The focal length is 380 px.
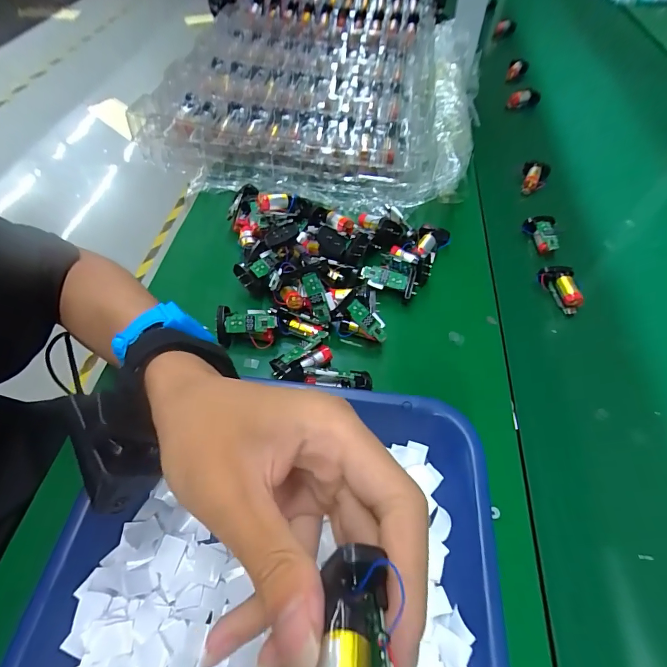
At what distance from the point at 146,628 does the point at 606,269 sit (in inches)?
39.22

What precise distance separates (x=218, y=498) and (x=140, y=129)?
0.421 meters

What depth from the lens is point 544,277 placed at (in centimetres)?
39.0

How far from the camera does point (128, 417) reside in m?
0.194

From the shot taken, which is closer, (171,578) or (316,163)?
(171,578)

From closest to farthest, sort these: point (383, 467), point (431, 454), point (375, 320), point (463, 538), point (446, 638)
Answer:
1. point (383, 467)
2. point (446, 638)
3. point (463, 538)
4. point (431, 454)
5. point (375, 320)

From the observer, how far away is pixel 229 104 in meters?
0.452

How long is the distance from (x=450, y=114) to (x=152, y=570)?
55.9 cm

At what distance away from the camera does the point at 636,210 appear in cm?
75.0

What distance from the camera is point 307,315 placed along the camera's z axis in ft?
1.082

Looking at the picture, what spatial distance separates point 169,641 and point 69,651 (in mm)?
50

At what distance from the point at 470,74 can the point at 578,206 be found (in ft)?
1.272

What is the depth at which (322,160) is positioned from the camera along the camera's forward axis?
1.323 feet

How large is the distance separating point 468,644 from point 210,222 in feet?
1.492

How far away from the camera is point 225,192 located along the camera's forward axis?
1.456 feet

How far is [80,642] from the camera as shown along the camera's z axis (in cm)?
20.6

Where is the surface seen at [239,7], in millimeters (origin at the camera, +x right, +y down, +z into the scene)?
(-147, -510, 594)

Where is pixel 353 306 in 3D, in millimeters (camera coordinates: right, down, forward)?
(18, -23, 325)

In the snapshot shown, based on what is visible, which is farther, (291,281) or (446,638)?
(291,281)

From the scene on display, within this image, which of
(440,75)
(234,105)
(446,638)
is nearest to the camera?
(446,638)

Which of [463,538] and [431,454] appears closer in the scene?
[463,538]

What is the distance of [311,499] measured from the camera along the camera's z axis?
0.163 meters

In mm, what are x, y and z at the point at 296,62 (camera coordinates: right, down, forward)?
(-51, -370, 520)
